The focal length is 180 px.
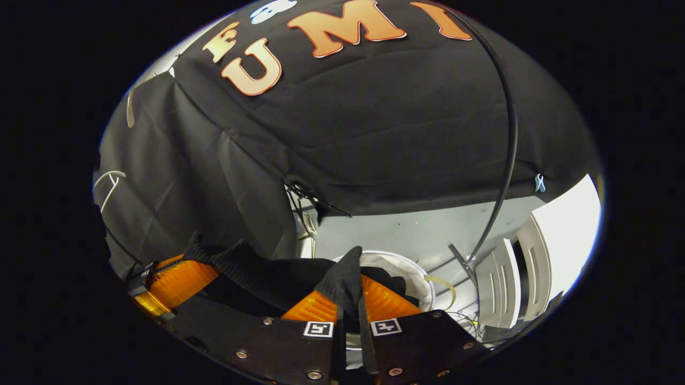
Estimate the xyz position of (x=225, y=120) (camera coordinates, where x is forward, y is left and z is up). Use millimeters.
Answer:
(700, 674, 487)

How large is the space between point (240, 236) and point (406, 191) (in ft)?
3.70

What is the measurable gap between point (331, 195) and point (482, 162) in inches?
40.09

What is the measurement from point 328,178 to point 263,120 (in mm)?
554

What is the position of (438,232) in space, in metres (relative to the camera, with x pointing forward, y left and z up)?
(1.111, -0.709, -0.307)

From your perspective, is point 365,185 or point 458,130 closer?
point 458,130

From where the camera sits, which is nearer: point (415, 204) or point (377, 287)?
point (377, 287)

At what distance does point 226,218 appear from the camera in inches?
33.92

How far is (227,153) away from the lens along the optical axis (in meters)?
0.82

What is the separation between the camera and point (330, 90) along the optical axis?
1.809 feet

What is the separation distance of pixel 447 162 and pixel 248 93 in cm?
106.5

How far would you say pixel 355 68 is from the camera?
17.69 inches

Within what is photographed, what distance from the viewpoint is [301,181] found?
111.1 centimetres

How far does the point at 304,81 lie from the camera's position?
519 millimetres

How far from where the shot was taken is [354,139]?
0.77m

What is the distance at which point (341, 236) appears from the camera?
1380 millimetres

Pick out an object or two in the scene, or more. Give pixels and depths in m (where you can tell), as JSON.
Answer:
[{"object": "grey floor", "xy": [406, 229], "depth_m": 1.228}, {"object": "white laundry hamper", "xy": [420, 278]}, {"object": "thin black rod", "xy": [511, 149]}, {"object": "black garment", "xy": [267, 280]}]
